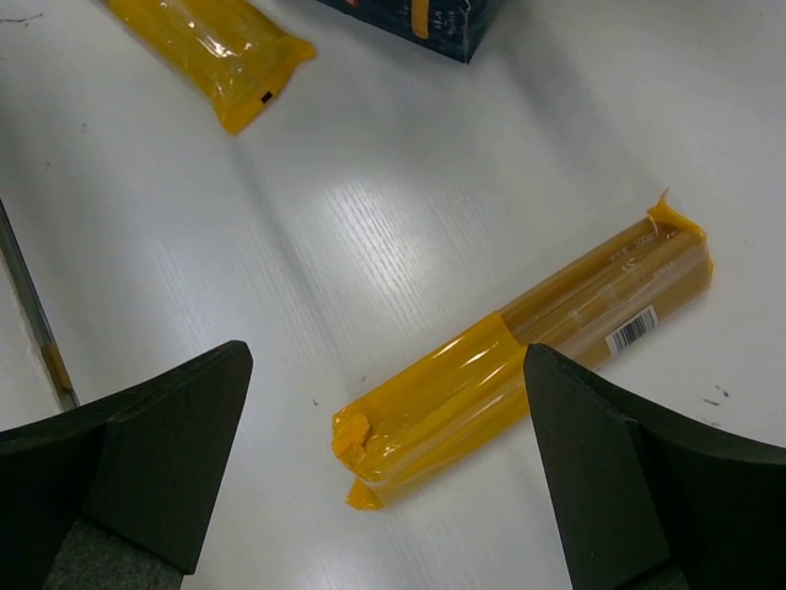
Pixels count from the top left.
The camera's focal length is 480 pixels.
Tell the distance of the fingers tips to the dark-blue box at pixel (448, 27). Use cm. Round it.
29 cm.

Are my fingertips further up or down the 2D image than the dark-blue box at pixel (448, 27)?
Down.

